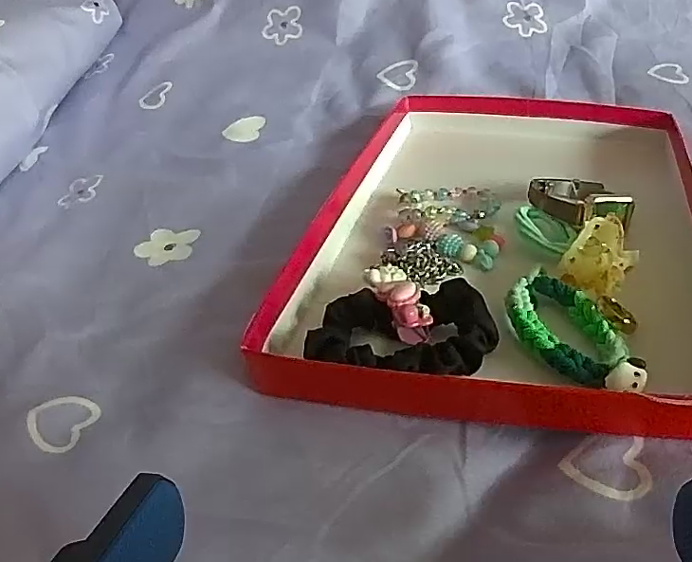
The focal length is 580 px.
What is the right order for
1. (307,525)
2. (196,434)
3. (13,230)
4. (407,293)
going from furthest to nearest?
(13,230)
(407,293)
(196,434)
(307,525)

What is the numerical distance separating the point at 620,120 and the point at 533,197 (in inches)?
5.56

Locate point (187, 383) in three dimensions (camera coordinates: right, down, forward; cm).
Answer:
(-7.6, 4.7, 26.7)

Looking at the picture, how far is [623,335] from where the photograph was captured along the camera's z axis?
0.24 meters

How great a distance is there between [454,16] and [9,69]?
437 mm

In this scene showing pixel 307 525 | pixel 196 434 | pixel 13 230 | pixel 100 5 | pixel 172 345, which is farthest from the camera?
pixel 100 5

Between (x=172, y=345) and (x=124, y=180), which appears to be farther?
(x=124, y=180)

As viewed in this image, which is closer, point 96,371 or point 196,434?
point 196,434

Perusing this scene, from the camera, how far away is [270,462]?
0.735 ft

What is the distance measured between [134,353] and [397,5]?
1.348 feet

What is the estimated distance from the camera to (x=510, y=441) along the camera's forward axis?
22.1cm

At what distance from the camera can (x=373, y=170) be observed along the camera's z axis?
0.39 m

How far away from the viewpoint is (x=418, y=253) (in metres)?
0.32

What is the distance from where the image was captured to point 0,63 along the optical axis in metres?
0.48

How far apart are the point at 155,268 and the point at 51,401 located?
113 mm

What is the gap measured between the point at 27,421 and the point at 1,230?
0.815ft

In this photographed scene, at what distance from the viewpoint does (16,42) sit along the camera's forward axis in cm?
49.4

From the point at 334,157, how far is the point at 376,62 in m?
0.14

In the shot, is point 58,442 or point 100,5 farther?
point 100,5

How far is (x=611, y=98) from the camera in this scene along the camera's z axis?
1.441 ft

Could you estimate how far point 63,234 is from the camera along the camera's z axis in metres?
0.40

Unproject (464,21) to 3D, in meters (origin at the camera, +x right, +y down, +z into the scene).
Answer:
(0.105, -0.247, 0.508)

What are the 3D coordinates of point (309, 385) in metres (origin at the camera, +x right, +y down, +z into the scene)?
(-0.016, 0.044, 0.244)
